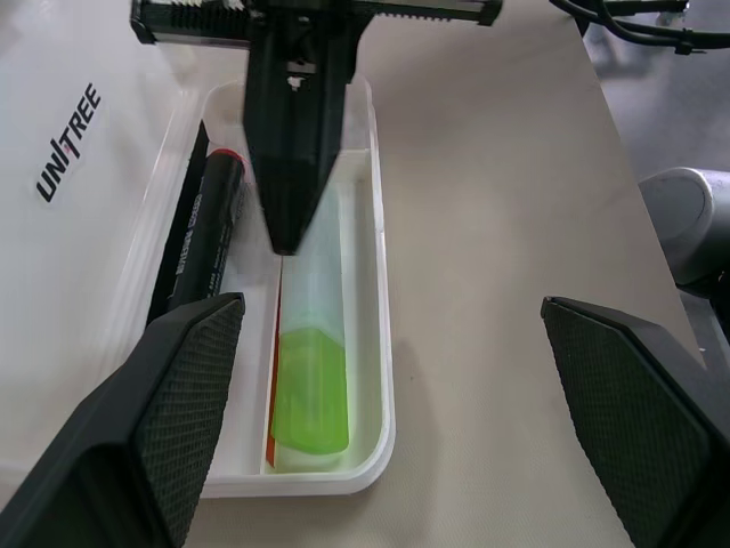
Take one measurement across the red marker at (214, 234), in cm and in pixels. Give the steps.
Real span: about 1.4 cm
Opposite edges: (190, 228), (229, 238)
Apparent span = sqrt((229 - 190)^2 + (238 - 228)^2) = 40 px
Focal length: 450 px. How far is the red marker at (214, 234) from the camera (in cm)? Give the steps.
Depth = focal length * real span / apparent span = 450 * 1.4 / 40 = 15.8 cm
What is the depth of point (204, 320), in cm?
7.8
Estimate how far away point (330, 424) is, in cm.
12.4
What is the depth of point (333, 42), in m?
0.136
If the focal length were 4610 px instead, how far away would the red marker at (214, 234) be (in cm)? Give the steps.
Depth = focal length * real span / apparent span = 4610 * 1.4 / 40 = 161.3 cm
